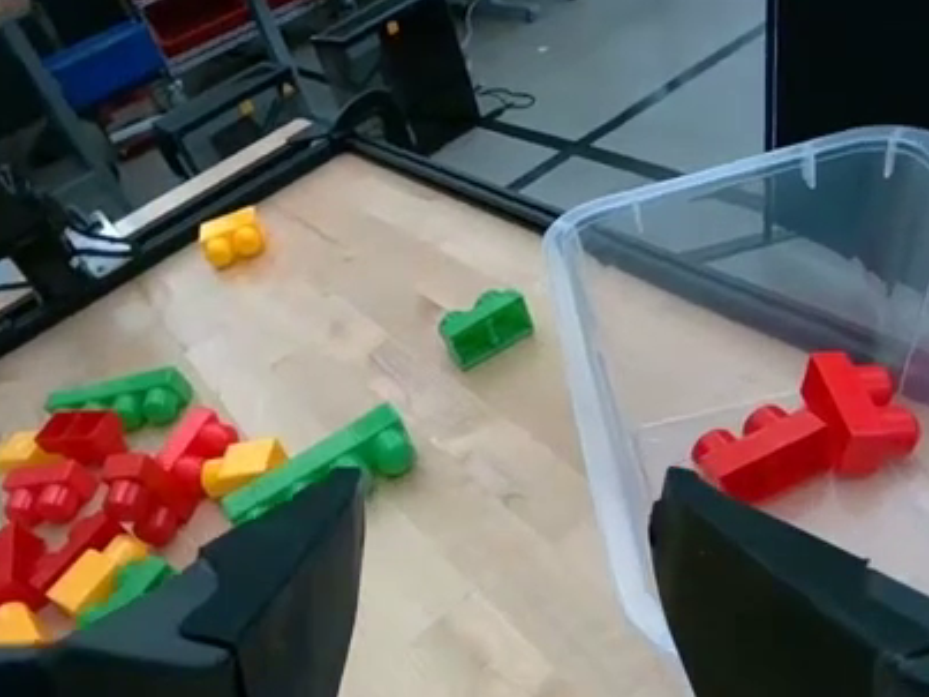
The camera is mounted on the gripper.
If the image's left-right axis were reversed, which side of the red block at pixel (847, 388) would the yellow block at pixel (252, 455) be on: right or left?
=> right
Slicing the image top to bottom at a point between the red block at pixel (847, 388) and the yellow block at pixel (252, 455), would the red block at pixel (847, 388) be in the left or right half?
=> right
